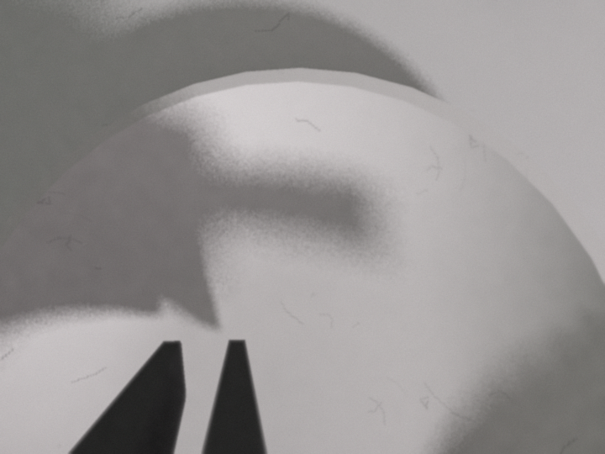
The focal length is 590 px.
Check which of the bowl located at (314, 261) and the spot at (53, 121) is farther from the camera.
the spot at (53, 121)

What depth does the camera see the spot at (139, 145) at? A rough figure will do.
5 inches

Estimate the camera's range to the spot at (450, 329). A rough figure will do.
5 inches

Estimate the real-world distance between the spot at (53, 121) and the bowl located at (314, 261). A rough figure will do.
3 inches

Could you check if the spot at (71, 409) is closer to the camera than 3.1 inches?
no

Checking: how far is the spot at (384, 335) from my camera right now? A rough figure will do.
5 inches

Depth to the spot at (103, 407), please. A rough figure will do.
5 inches

How far apart, point to point, are the spot at (139, 145) and the spot at (492, 203)? A rough figure will do.
3 inches

